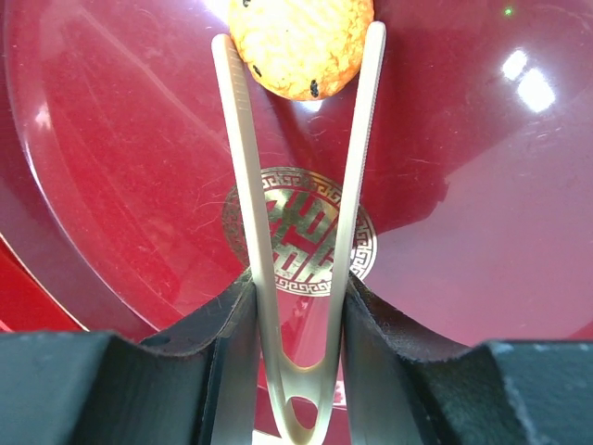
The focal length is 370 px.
Could you check which is nearer to the camera, point (54, 173) or point (302, 146)?
Answer: In the comparison between point (54, 173) and point (302, 146), the closer to the camera is point (302, 146).
Taking depth into account, what's the distance between point (563, 218) and point (279, 193), in cm? Round it.
Answer: The real-world distance between point (563, 218) and point (279, 193) is approximately 10 centimeters.
Quick check: how far is point (95, 108) from point (450, 149), in cm? Round it.
Answer: As the crow flies, point (95, 108) to point (450, 149) is 14 centimeters.
Which is further into the scene, point (438, 153) or point (95, 108)?
Answer: Between point (438, 153) and point (95, 108), the greater distance from the camera belongs to point (95, 108).
From the camera's point of view, is point (450, 149) or point (279, 193) farther away?
Answer: In this photo, of point (279, 193) and point (450, 149), the more distant one is point (279, 193).
Estimate the camera's range to point (563, 218). Use cm. Round it.
Answer: Point (563, 218) is at a depth of 12 centimeters.
distance from point (302, 146) to point (438, 153), in cm? Round it.
Answer: The straight-line distance between point (302, 146) and point (438, 153) is 5 centimeters.
